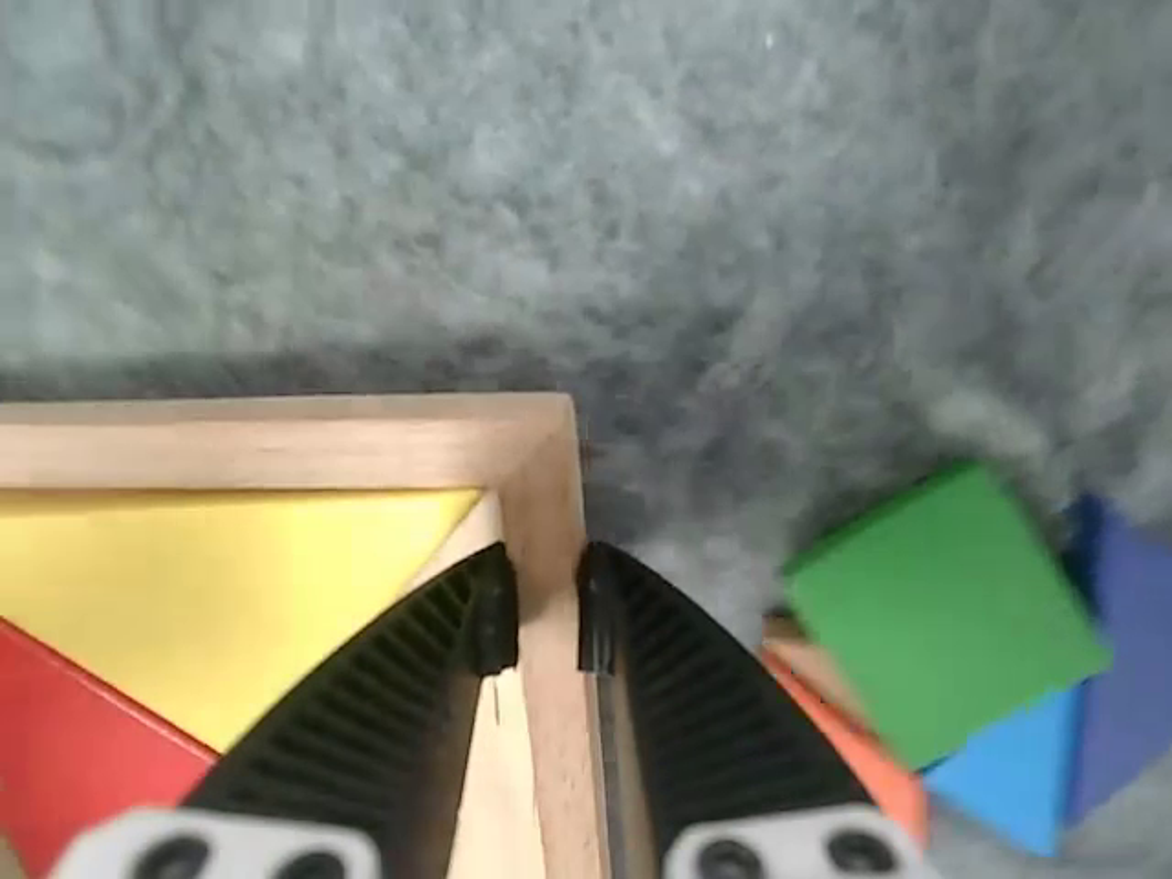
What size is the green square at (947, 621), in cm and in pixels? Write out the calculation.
Real span ≈ 3.8 cm
Edges: (879, 509), (1006, 717)
Span in the image = √((1006 − 879)² + (717 − 509)²) = 244 px
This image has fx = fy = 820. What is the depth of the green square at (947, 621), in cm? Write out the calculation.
Depth = focal length × real span ÷ span in the image = 820 × 3.8 ÷ 244 = 12.8 cm
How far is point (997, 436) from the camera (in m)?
0.125
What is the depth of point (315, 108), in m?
0.112
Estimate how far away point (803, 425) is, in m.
0.126
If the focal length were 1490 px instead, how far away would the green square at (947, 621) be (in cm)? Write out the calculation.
Depth = focal length × real span ÷ span in the image = 1490 × 3.8 ÷ 244 = 23.2 cm
